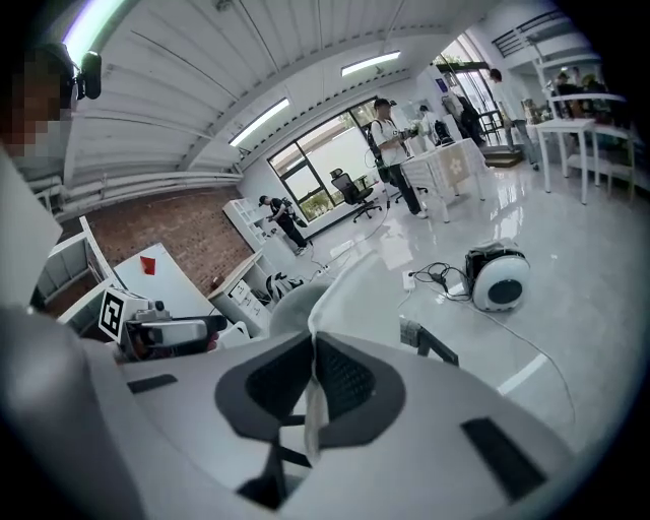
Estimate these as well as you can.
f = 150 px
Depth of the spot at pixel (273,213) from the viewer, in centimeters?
305.3
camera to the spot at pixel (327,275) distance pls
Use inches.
79.7
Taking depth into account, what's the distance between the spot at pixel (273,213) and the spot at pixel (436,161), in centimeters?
282.6
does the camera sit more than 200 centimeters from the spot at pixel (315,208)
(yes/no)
yes
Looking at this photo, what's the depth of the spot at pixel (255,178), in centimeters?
358.4
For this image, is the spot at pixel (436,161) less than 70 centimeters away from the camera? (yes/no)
no
